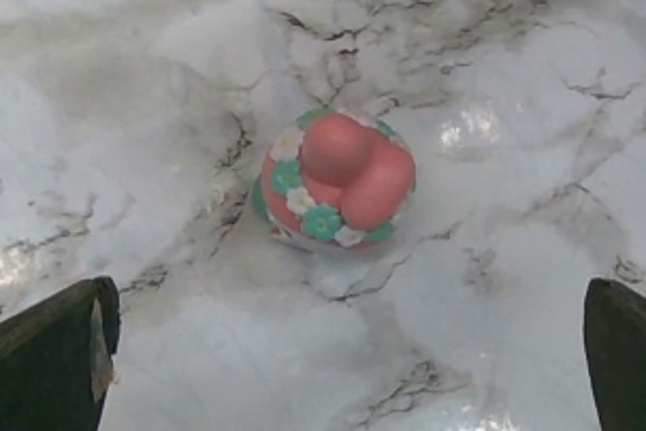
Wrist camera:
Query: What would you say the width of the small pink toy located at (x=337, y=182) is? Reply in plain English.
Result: Around 4 cm across.
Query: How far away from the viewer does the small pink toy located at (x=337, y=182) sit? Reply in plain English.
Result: Roughly 22 cm.
